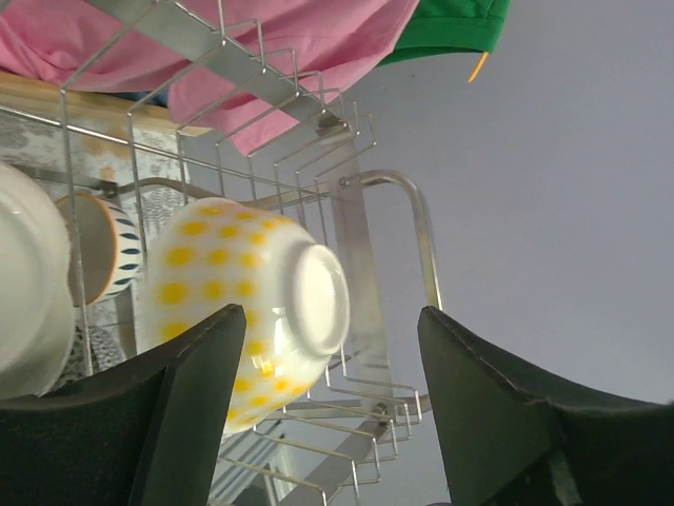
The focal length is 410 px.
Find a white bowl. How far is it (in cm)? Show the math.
Location: (221, 253)
Opposite edges: (162, 230), (316, 379)
Span in the image = √((316 − 162)² + (379 − 230)²) = 214 px
Real span ≈ 9.9 cm
Distance = focal length × real span ÷ span in the image = 410 × 9.9 ÷ 214 = 19.0 cm
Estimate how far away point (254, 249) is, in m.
0.177
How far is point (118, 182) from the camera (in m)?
0.552
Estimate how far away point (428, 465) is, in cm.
65.2
